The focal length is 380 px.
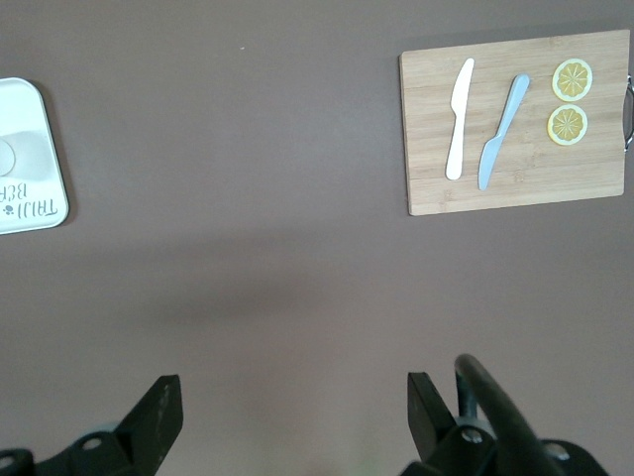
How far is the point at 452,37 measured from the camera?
0.559 metres

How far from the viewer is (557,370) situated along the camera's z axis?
25.39 inches

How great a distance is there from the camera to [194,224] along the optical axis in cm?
59.9

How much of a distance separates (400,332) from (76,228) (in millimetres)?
544

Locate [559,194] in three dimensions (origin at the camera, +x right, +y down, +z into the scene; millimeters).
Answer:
(369, -69, 585)

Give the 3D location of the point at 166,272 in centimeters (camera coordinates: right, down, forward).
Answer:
(-24.3, 5.2, 61.1)

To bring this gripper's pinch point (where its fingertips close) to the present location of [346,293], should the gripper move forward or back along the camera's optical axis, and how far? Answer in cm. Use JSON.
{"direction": "forward", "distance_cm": 45.5}

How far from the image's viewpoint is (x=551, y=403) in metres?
0.655

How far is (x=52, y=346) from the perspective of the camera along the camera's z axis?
2.061 feet

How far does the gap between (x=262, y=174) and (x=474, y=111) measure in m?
0.329

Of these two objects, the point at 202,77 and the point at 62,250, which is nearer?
the point at 202,77

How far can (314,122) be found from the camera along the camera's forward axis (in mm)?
577

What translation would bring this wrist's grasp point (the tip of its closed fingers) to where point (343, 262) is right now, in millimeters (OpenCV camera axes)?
(49, -24, 447)

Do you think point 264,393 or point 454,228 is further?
point 264,393

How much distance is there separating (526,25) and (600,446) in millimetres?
714

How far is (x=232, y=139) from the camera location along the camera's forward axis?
57.9 centimetres

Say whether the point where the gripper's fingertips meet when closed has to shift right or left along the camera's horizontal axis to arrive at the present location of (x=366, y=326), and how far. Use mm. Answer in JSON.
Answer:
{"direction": "right", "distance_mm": 87}

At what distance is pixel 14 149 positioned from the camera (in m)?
0.575

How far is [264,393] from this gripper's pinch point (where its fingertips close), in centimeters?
52.8

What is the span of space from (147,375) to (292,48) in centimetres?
57.1

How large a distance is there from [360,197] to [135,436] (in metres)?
0.511

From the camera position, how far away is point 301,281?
615mm

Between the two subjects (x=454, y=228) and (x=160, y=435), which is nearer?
(x=160, y=435)

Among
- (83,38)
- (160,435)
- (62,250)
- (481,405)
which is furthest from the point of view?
(62,250)

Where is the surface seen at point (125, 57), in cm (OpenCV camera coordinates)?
(-28.5, -26.8, 55.9)

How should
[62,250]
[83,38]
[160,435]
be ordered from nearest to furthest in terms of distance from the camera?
1. [160,435]
2. [83,38]
3. [62,250]

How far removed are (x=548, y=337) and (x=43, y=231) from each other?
837 millimetres
